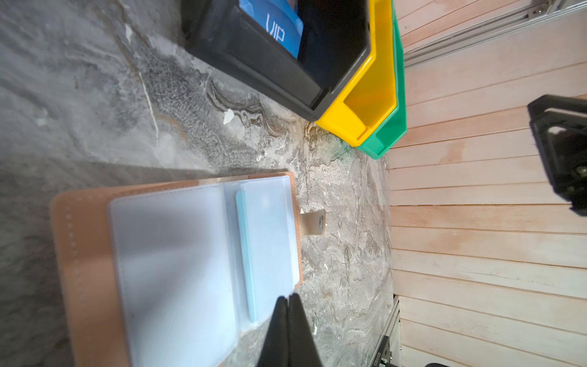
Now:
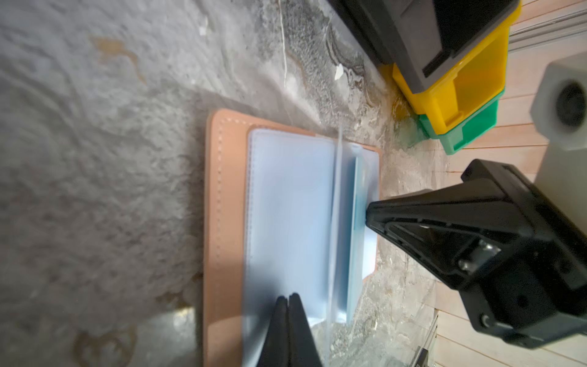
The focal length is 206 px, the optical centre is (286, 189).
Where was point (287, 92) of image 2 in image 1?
[161, 149]
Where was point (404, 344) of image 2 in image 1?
[358, 337]
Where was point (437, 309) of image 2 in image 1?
[396, 295]
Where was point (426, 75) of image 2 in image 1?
[313, 108]
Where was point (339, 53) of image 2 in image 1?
[226, 100]
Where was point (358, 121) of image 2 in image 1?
[260, 153]
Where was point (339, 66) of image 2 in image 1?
[228, 111]
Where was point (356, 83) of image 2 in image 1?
[252, 121]
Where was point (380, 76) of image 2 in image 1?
[283, 107]
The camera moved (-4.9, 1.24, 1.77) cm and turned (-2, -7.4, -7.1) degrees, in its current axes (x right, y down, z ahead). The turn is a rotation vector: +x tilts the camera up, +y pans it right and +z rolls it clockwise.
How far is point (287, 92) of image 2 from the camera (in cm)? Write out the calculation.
Same point in image 1: (161, 149)
Lens distortion: small, but non-square pixels can throw off triangulation
Depth ≈ 9.9 cm
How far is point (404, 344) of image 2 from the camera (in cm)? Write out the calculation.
Same point in image 1: (358, 337)
Lens distortion: small, but non-square pixels can throw off triangulation
Depth ≈ 32.1 cm
